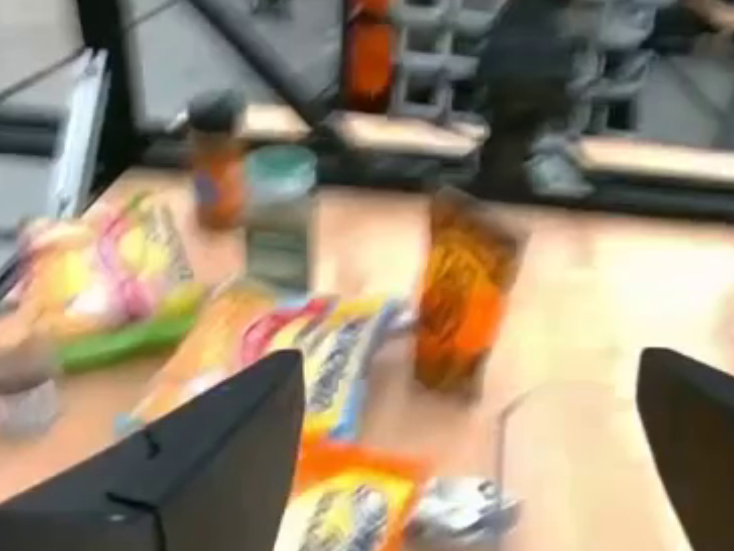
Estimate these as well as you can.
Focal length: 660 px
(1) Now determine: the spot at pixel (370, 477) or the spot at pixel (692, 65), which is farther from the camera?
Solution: spot at pixel (692, 65)
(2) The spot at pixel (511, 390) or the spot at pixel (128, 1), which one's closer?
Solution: spot at pixel (511, 390)
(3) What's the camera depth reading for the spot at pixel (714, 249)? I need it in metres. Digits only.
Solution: 0.558
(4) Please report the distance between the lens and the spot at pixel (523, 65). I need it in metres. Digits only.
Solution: 0.525
